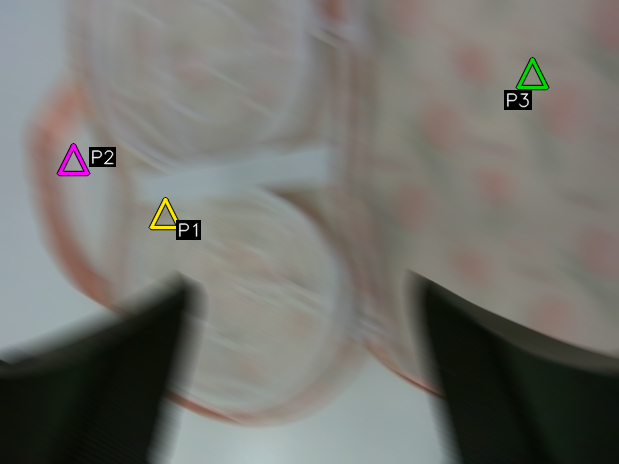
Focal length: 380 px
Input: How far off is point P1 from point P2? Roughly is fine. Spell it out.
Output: ten centimetres
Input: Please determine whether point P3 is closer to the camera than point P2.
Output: yes
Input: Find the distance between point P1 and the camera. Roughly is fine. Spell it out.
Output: twenty-six centimetres
